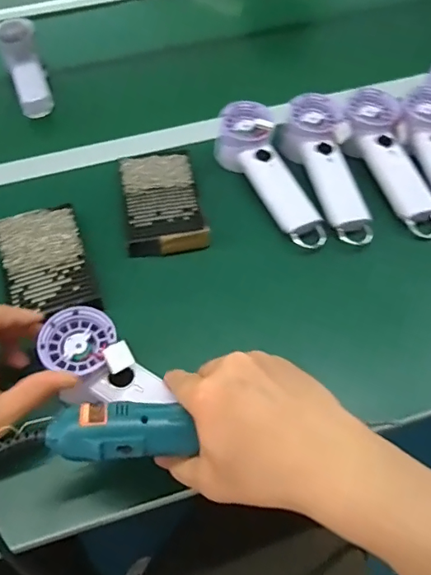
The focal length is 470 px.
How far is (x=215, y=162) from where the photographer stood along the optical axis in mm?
570

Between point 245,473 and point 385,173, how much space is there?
1.282 feet

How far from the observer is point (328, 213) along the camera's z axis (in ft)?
1.71

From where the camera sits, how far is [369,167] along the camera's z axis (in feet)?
1.84

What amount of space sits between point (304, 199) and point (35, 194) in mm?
338

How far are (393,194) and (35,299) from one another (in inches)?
15.82

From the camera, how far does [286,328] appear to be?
0.57 m

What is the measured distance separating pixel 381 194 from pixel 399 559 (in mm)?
382

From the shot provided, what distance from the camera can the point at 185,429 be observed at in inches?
13.07

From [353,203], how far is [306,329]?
0.15 m

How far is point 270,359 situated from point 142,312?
261 mm

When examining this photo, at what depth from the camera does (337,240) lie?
0.53 meters

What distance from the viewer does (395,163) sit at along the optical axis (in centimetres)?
55.0

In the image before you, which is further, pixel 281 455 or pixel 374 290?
pixel 374 290

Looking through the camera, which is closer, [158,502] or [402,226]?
[158,502]

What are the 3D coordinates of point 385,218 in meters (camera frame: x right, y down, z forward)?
(0.188, -0.078, 0.542)

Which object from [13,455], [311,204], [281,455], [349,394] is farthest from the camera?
[349,394]

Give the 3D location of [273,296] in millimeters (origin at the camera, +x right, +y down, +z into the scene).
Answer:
(66, 10, 560)

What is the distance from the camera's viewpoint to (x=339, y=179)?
537mm

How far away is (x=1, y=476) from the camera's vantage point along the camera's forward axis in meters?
0.38

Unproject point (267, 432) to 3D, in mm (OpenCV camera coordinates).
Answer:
(29, 82, 282)

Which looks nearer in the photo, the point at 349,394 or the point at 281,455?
the point at 281,455

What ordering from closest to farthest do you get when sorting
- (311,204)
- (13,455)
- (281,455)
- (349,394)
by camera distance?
(281,455) → (13,455) → (311,204) → (349,394)
